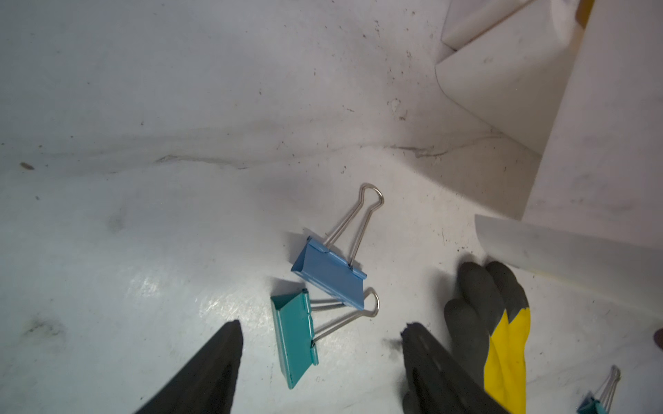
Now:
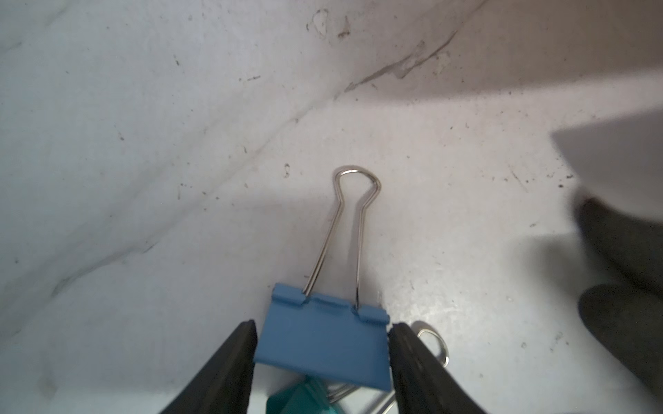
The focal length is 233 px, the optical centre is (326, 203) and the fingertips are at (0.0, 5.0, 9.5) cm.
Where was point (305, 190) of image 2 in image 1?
[347, 186]
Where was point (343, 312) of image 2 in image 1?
[343, 262]
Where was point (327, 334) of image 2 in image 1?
[334, 269]
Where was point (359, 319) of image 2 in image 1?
[351, 272]
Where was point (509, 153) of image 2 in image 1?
[444, 222]
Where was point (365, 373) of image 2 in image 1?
[349, 298]
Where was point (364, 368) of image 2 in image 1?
[349, 296]
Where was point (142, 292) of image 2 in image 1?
[223, 192]
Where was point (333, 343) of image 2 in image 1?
[336, 274]
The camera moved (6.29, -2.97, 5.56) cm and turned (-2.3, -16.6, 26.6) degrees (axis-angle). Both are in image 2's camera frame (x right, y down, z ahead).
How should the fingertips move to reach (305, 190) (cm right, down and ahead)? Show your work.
In image 1: (347, 186)
Lens distortion: small
With the camera's turn undone = (347, 186) rotated by (2.3, 16.6, -26.6) degrees = (403, 151)
Parallax in x = 403 - 305 = 98 px
Pixels from centre = 403 - 326 = 77 px
Depth = (focal length * move right - pixels from centre * move ahead) / parallax = (233 * 6.29 - 77 * 5.56) / 98 = (1465.57 - 428.12) / 98 = 1037.45 / 98 = 10.6 cm
Right of the camera = (x - centre x) * depth / focal length = (305 - 326) * 10.6 / 233 = -1.0 cm
Down from the camera = (y - centre y) * depth / focal length = (190 - 203) * 10.6 / 233 = -0.6 cm
From the fingertips = (right, down, depth) - fingertips = (-1.0, -0.6, 10.6) - (0.0, 5.0, 9.5) = (-1.0, -5.6, 1.1) cm
If I closed now, would that point be between the fingertips? no
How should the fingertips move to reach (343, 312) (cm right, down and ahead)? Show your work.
In image 1: (343, 262)
Lens distortion: small
With the camera's turn undone = (343, 262) rotated by (2.3, 16.6, -26.6) degrees = (437, 226)
Parallax in x = 437 - 343 = 94 px
Pixels from centre = 437 - 326 = 111 px
Depth = (focal length * move right - pixels from centre * move ahead) / parallax = (233 * 6.29 - 111 * 5.56) / 94 = (1465.57 - 617.16) / 94 = 848.41 / 94 = 9.0 cm
Right of the camera ≈ 0.7 cm
Down from the camera ≈ 4.0 cm
From the fingertips = (right, down, depth) - fingertips = (0.7, 4.0, 9.0) - (0.0, 5.0, 9.5) = (0.7, -1.0, -0.5) cm
If I closed now, would that point be between the fingertips? maybe
